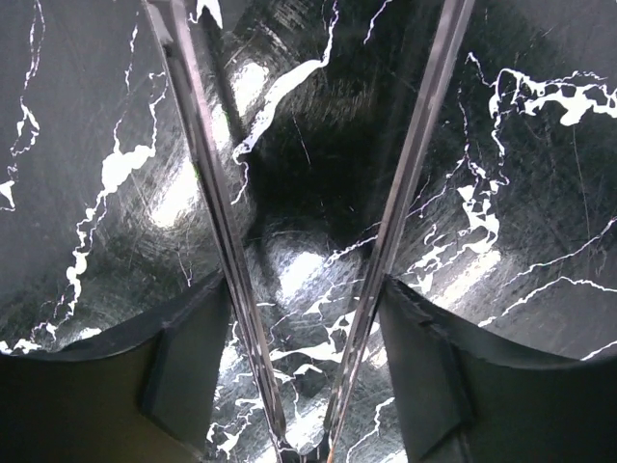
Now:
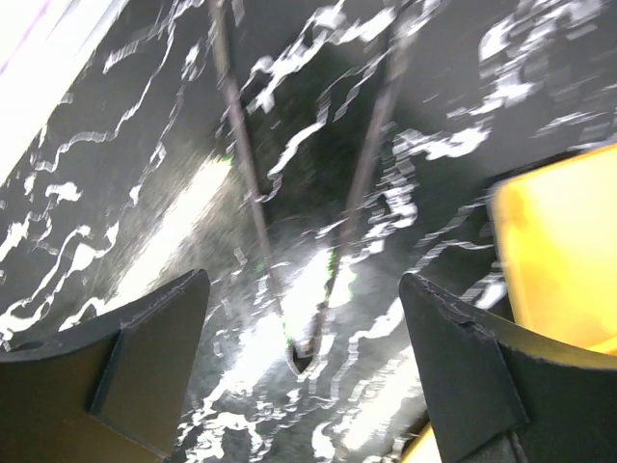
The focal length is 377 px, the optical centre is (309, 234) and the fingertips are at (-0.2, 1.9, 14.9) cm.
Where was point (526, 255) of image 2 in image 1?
out of view
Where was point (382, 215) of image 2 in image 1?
[449, 232]
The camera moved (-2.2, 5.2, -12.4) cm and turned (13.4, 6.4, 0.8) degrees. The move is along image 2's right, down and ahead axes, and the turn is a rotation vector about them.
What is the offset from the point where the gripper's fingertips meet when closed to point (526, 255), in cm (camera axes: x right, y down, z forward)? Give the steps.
Match in image 1: out of view, so can't triangulate
Depth ≈ 30.2 cm
Right of the camera = (x - centre x) · depth / focal length = (526 - 309) · 30.2 / 377 = 17.4 cm
Down from the camera = (y - centre y) · depth / focal length = (255 - 234) · 30.2 / 377 = 1.7 cm
Offset = (right, down, depth) - fingertips = (17.4, 1.7, 30.2) - (-0.2, 1.9, 14.9) = (17.6, -0.2, 15.3) cm
Between the fingers? no
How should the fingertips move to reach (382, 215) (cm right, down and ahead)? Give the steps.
Match in image 1: (449, 232)
Lens distortion: small
Corrected for the turn = (449, 232) rotated by (-13.4, -6.4, -0.8) degrees = (406, 319)
Parallax in y = 319 - 215 = 104 px
Pixels from centre = 319 - 234 = 85 px
Depth = (focal length · move down - pixels from centre · move ahead) / parallax = (377 · 5.2 - 85 · (-12.4)) / 104 = (1960.4 - (-1054)) / 104 = 3014.4 / 104 = 29.0 cm
Right of the camera = (x - centre x) · depth / focal length = (382 - 309) · 29.0 / 377 = 5.6 cm
Down from the camera = (y - centre y) · depth / focal length = (215 - 234) · 29.0 / 377 = -1.5 cm
Offset = (right, down, depth) - fingertips = (5.6, -1.5, 29.0) - (-0.2, 1.9, 14.9) = (5.8, -3.4, 14.1) cm
Between the fingers? no
